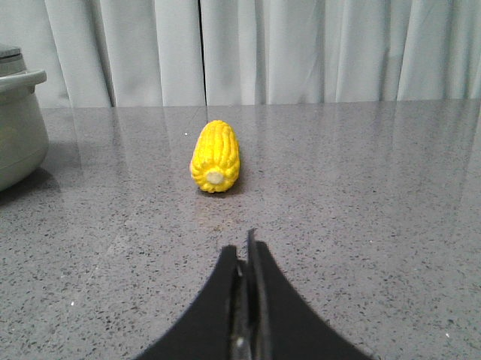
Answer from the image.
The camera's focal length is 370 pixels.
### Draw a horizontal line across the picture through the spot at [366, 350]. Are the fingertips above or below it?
Above.

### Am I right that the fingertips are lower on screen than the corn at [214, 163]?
Yes.

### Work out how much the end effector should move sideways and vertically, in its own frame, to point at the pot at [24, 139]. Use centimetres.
22.8 centimetres to the left, then 3.4 centimetres down.

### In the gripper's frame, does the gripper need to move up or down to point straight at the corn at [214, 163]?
Down.

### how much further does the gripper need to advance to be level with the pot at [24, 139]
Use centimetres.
27.7 centimetres.

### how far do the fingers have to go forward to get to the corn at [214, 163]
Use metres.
Approximately 0.248 metres.

